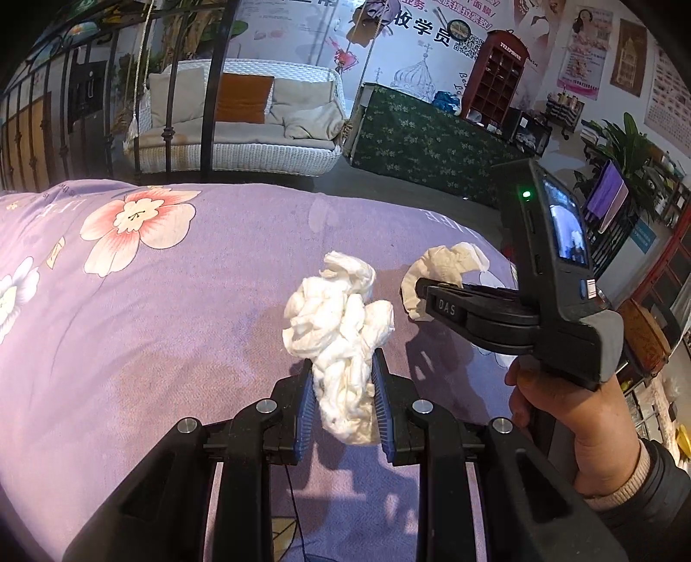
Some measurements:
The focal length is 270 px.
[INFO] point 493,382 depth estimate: 23 centimetres
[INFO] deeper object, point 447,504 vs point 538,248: point 538,248
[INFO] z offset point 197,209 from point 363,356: 15 centimetres
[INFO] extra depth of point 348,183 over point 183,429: 169 centimetres
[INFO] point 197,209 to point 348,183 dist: 162 centimetres
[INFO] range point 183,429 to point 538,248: 16 centimetres
